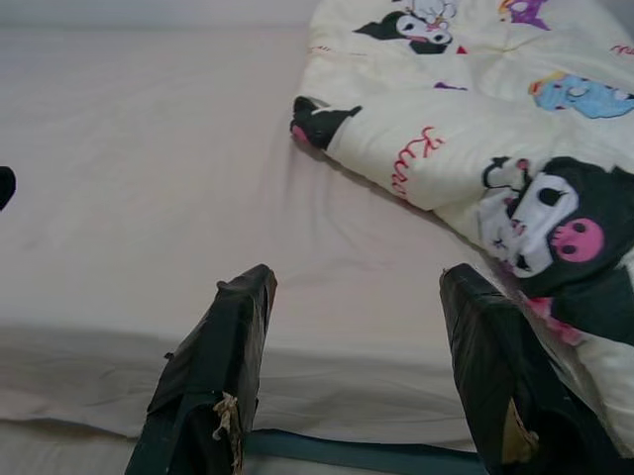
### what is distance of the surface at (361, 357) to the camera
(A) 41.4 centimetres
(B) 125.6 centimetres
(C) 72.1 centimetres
(A) 41.4 centimetres

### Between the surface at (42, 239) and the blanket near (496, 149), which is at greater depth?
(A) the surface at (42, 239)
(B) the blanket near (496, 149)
(A) the surface at (42, 239)

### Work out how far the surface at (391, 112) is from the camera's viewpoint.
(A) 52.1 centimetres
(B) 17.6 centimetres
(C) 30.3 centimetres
(A) 52.1 centimetres

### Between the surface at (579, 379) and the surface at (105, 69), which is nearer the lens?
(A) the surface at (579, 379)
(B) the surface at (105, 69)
(A) the surface at (579, 379)

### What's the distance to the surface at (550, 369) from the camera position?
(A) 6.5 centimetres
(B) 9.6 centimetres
(A) 6.5 centimetres

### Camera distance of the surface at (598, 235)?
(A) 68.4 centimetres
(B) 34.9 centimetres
(B) 34.9 centimetres

